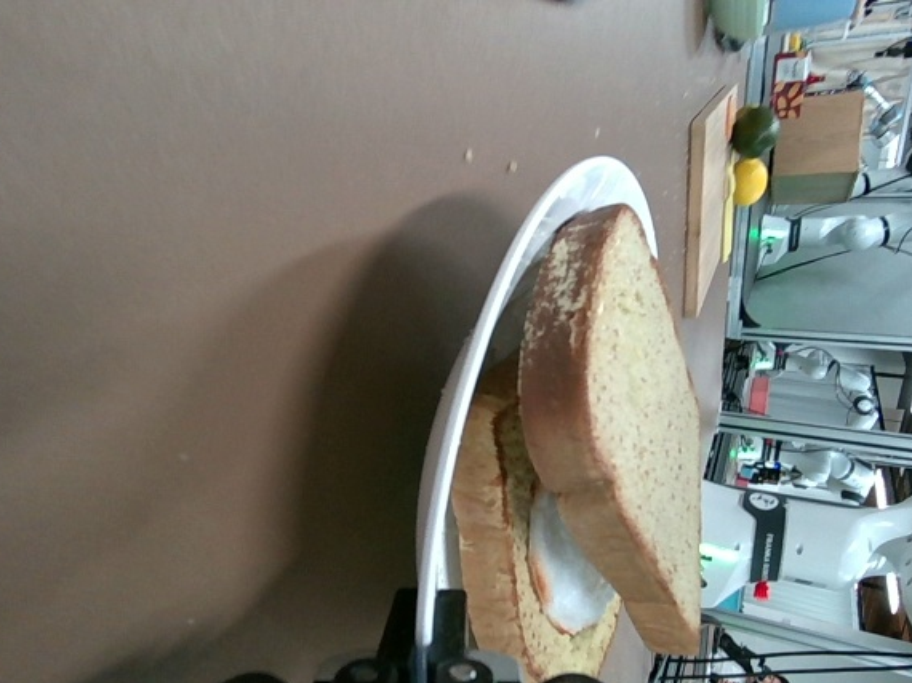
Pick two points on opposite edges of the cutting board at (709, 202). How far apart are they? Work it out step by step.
Physical size ≈ 24.4 cm
Edge pixels: (706, 294), (714, 99)
Size in the image = √((714 − 706)² + (294 − 99)²) = 195 px
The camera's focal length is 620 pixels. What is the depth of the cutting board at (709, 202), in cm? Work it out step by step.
Distance = focal length × physical size / size in the image = 620 × 24.4 / 195 = 77.6 cm
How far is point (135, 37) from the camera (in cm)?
11.3
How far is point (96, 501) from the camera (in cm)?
11.5
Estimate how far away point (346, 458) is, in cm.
18.1
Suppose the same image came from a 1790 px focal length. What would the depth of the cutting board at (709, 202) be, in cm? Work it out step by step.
Distance = focal length × physical size / size in the image = 1790 × 24.4 / 195 = 224.0 cm
